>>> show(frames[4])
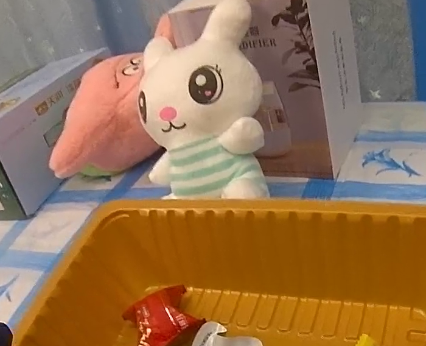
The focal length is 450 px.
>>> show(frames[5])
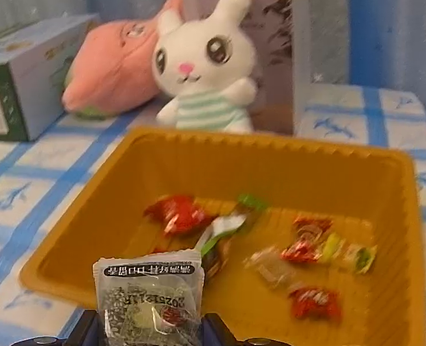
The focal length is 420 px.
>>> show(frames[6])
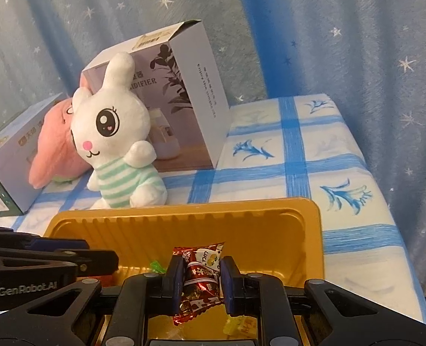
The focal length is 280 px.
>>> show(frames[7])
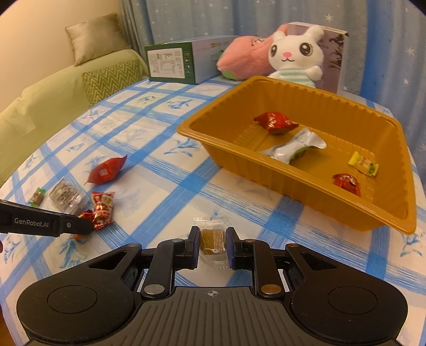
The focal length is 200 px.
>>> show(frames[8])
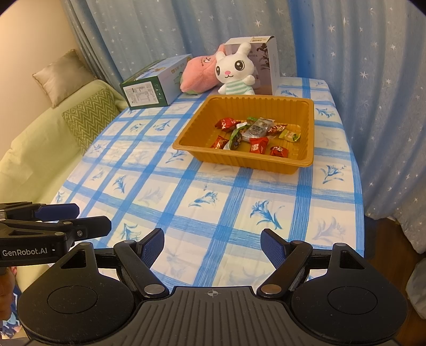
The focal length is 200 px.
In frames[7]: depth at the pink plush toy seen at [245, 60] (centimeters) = 43.0
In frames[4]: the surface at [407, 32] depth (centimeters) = 51.9
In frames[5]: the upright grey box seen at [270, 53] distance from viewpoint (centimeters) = 49.2
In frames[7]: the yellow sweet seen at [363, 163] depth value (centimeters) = 22.0
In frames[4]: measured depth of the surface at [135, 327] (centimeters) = 32.3
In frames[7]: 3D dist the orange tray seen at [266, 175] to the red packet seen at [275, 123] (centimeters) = 10.9
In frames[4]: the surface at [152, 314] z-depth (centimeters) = 28.8
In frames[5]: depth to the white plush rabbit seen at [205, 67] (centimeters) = 44.4
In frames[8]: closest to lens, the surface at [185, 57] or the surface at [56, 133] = surface at [185, 57]
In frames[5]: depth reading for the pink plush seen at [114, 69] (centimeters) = 56.1
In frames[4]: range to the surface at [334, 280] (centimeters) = 28.4
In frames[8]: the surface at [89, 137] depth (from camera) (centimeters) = 119.5
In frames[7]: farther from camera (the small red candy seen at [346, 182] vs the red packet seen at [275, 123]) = red packet
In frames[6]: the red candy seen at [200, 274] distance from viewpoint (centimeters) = 12.8
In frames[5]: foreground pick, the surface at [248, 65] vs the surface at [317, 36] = surface at [248, 65]
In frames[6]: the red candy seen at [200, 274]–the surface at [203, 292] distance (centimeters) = 0.9
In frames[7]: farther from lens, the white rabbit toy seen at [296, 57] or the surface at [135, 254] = white rabbit toy seen at [296, 57]
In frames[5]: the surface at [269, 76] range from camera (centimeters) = 50.8
